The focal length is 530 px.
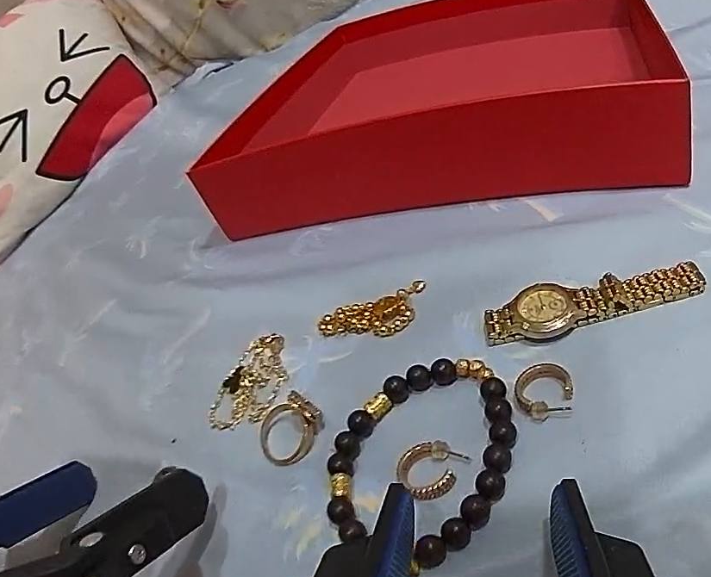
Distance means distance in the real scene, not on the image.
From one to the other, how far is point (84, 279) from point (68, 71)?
0.379 meters

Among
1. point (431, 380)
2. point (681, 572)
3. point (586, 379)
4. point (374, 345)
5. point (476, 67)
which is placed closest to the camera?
point (681, 572)

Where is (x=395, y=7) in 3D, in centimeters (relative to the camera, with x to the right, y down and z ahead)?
(2.7, -31.9, 54.6)

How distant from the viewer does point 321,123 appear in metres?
0.383

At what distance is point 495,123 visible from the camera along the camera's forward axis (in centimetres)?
20.3

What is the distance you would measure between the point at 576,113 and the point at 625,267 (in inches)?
2.55

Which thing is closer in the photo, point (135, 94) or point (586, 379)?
point (586, 379)

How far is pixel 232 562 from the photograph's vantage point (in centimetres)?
14.8

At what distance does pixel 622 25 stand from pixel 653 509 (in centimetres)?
37.8

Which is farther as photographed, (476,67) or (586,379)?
(476,67)

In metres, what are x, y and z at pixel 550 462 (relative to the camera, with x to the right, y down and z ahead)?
(0.051, 0.046, 0.130)

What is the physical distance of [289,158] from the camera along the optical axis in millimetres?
246

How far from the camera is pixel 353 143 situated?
231 millimetres

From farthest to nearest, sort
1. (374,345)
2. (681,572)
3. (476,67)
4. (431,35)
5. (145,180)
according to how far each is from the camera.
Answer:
(145,180) → (431,35) → (476,67) → (374,345) → (681,572)

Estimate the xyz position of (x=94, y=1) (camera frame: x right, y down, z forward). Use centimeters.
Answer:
(-40.7, -42.7, 63.7)

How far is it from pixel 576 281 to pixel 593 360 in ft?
0.118

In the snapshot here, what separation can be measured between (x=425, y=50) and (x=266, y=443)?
357 mm

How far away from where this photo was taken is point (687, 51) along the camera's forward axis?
288 mm

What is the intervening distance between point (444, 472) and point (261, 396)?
0.268 ft

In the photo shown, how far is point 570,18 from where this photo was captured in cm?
35.7

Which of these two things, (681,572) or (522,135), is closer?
(681,572)

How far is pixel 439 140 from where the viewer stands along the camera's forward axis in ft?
0.713

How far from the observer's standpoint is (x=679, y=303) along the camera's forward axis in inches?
5.90
